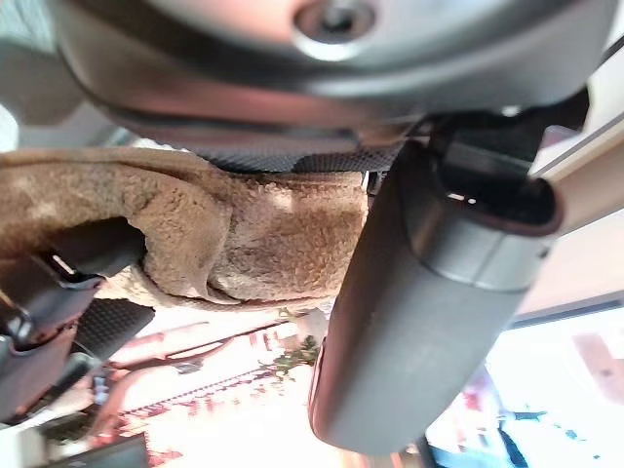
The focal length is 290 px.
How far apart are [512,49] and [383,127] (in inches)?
0.90

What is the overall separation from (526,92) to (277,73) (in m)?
0.040

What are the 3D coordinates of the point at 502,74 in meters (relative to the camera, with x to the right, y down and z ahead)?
(0.027, -0.026, 0.045)

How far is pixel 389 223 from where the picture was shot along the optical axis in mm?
65

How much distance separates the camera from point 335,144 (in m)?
0.063

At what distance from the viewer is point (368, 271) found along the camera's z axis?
0.072m

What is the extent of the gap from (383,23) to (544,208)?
0.045 metres

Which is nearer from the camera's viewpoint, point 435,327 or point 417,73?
point 417,73

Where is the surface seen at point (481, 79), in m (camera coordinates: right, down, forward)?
(0.024, -0.026, 0.046)

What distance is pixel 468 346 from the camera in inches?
2.70

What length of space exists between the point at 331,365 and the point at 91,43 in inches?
3.55

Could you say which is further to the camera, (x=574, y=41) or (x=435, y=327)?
(x=435, y=327)

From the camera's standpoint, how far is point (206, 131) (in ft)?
0.194

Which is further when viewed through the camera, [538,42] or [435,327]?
[435,327]

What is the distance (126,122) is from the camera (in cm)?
6.0

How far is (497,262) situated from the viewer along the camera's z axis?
0.056 m

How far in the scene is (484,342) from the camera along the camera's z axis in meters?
0.068

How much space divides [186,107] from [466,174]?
0.179 feet

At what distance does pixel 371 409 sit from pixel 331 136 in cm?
7.6

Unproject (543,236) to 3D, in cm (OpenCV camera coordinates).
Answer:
(4.0, -0.2, 5.4)

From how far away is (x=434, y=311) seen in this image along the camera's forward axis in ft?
0.210
